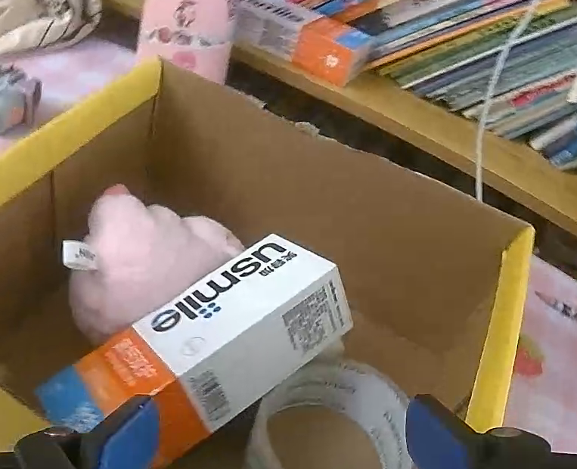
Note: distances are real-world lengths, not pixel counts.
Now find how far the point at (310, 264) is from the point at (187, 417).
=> 90 millimetres.
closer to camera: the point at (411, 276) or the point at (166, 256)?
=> The point at (166, 256).
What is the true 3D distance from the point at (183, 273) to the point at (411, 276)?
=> 138 millimetres.
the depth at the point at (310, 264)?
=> 265 millimetres.
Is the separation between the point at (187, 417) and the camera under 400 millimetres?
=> Yes.
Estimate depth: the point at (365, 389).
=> 292 millimetres.
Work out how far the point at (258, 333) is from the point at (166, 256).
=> 65 millimetres.
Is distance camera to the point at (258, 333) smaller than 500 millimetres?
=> Yes.
